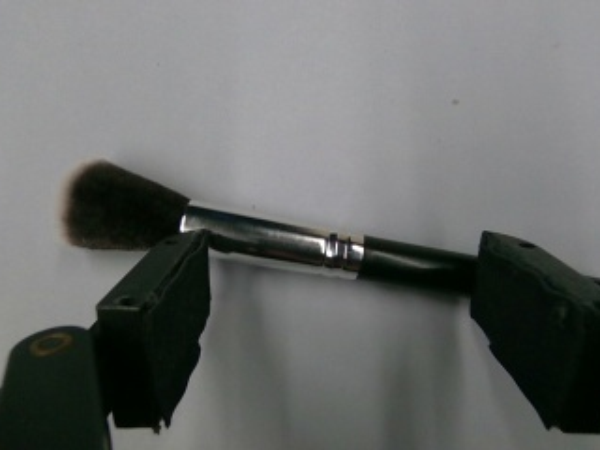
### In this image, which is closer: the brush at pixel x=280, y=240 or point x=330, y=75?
brush at pixel x=280, y=240

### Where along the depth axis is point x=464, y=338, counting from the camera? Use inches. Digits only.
4.6

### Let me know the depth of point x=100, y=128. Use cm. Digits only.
11.8

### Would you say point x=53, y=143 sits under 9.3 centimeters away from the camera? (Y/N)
N.

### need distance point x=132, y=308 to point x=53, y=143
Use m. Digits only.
0.079

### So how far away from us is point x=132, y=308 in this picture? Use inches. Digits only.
2.5

